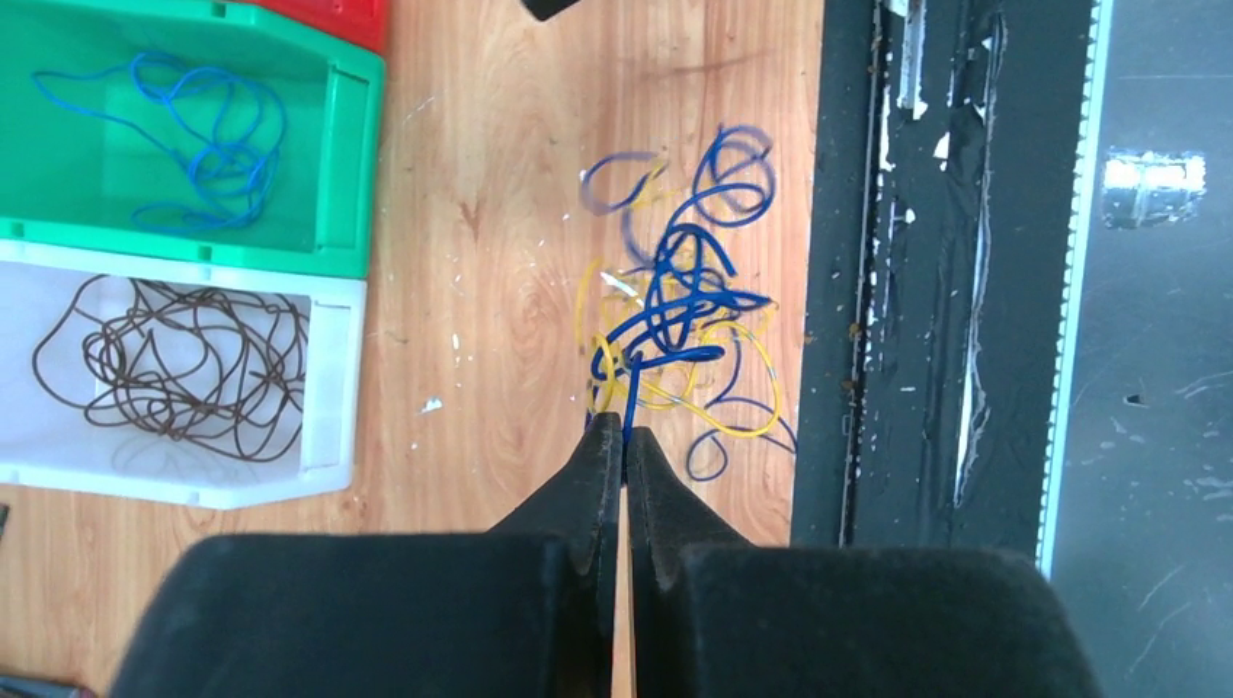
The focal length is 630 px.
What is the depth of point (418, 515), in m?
0.39
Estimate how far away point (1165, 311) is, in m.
0.38
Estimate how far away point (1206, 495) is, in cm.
39.0
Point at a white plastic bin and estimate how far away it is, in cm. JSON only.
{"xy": [61, 454], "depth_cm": 32.0}
